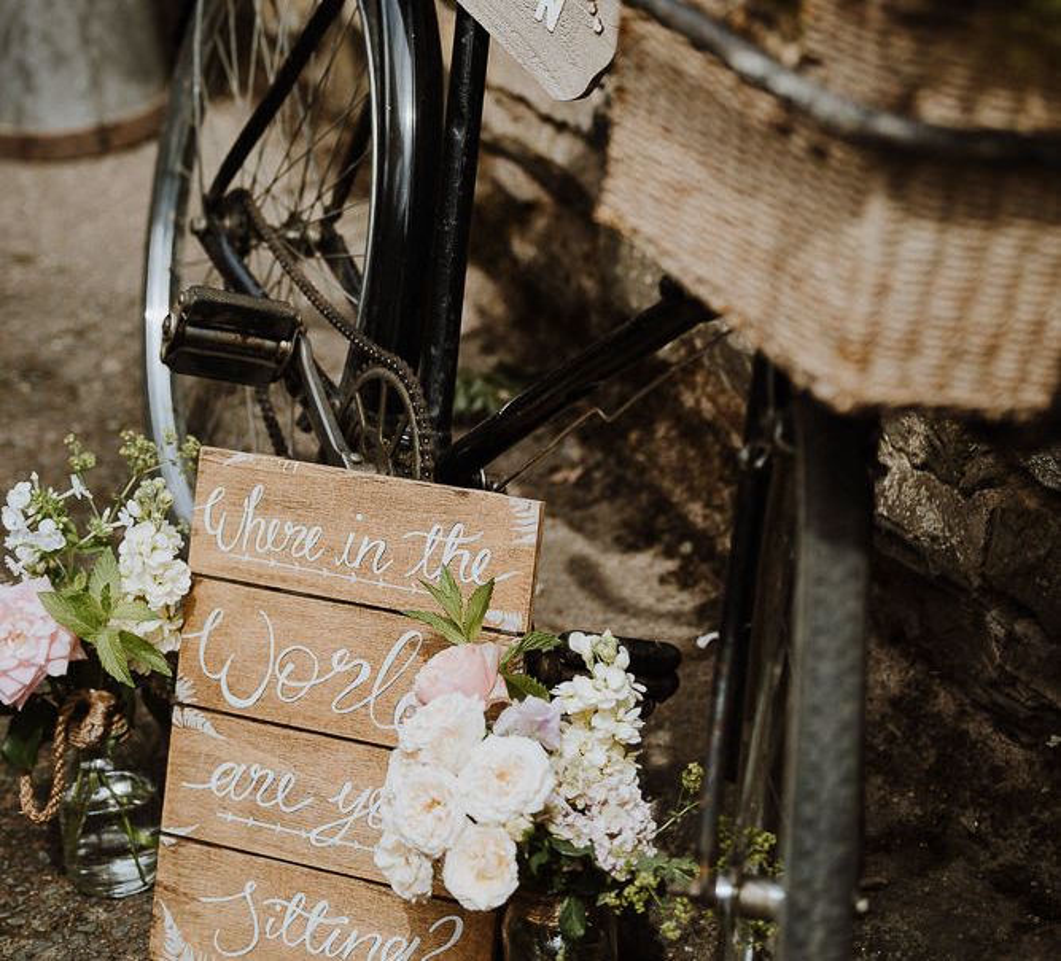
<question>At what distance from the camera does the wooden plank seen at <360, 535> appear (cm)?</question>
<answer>151</answer>
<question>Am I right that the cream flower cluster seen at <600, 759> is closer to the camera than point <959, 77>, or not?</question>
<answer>No.</answer>
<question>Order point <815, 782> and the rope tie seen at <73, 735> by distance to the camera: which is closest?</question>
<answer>point <815, 782></answer>
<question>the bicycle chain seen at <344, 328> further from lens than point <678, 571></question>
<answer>No.</answer>
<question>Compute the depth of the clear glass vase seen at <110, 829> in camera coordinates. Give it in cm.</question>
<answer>165</answer>
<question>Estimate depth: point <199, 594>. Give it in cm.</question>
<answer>155</answer>
